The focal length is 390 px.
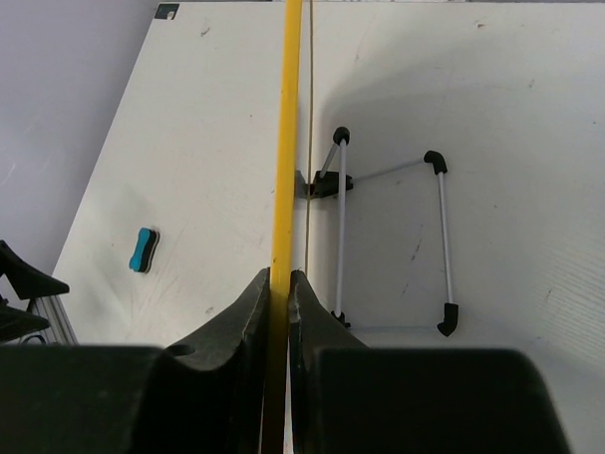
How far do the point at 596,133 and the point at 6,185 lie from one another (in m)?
1.045

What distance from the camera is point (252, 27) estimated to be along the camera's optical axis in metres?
0.599

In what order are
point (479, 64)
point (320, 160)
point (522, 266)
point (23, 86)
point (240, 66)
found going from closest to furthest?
point (522, 266), point (479, 64), point (320, 160), point (240, 66), point (23, 86)

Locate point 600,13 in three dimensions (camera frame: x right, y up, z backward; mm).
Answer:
(225, 161, -297)

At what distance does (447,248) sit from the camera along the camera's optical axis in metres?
0.329

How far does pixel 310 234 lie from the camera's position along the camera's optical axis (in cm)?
43.2

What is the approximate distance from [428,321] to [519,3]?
0.285 metres

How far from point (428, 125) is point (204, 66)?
454 mm

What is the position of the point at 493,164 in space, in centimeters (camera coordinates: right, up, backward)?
(15.7, 5.2, -32.1)

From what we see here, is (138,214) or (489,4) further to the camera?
(138,214)

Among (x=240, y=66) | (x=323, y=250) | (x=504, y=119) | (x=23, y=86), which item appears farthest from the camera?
(x=23, y=86)

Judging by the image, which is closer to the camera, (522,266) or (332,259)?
(522,266)

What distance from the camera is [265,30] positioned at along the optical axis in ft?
1.888

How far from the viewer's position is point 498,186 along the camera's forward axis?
31.4 cm

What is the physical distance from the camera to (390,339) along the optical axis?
0.343 m

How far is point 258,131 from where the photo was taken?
53.3 cm

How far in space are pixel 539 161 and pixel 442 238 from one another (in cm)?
9.4

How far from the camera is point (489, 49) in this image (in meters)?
0.346

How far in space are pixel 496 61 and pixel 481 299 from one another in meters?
0.206

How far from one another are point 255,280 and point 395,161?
0.289 meters

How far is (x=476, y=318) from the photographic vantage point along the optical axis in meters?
0.302

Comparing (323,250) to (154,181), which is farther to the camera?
(154,181)

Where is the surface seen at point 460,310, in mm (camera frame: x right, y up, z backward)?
(127, -67, -311)
